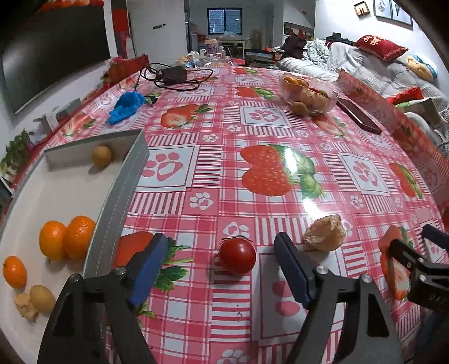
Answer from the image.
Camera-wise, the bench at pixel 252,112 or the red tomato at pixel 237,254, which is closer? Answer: red tomato
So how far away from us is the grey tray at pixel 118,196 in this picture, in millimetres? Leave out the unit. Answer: 121
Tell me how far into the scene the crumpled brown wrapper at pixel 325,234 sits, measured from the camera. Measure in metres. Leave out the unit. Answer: 0.10
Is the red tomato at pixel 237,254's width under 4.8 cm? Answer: Yes
